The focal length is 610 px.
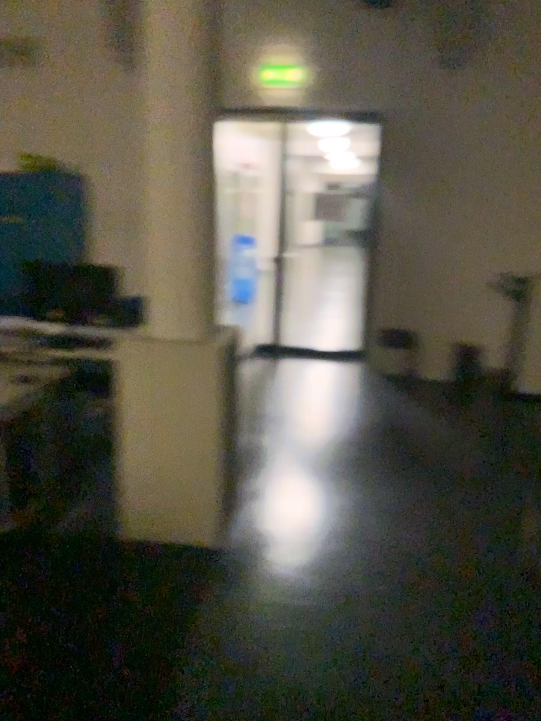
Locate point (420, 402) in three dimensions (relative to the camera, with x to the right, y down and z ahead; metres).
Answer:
(1.21, 0.40, 4.91)

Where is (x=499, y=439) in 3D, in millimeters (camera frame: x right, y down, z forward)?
(1561, 591, 4156)

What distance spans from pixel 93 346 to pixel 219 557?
4.42ft

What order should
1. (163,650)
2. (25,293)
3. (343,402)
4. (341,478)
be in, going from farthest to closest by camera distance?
(343,402), (341,478), (25,293), (163,650)

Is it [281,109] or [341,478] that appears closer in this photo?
[281,109]

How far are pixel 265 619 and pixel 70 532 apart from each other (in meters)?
1.08

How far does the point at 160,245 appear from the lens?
8.60 feet

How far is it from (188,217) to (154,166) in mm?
247

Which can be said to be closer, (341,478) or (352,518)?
(352,518)

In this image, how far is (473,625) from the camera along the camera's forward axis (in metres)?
2.32

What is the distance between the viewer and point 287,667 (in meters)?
2.09

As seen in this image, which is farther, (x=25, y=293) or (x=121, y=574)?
(x=25, y=293)

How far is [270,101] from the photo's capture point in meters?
2.50

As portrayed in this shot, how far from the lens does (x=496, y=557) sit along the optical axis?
9.12ft

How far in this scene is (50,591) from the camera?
2.47 meters

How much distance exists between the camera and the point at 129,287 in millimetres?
2617

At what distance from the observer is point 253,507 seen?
123 inches

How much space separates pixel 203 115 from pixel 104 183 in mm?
493

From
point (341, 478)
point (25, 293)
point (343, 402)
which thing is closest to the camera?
point (25, 293)

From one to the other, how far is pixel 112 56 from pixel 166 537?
6.90 ft

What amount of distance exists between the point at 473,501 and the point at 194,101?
2.45 metres

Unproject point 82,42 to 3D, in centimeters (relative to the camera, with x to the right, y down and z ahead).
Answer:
(-74, -122, 239)

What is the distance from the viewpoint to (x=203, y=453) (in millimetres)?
2775
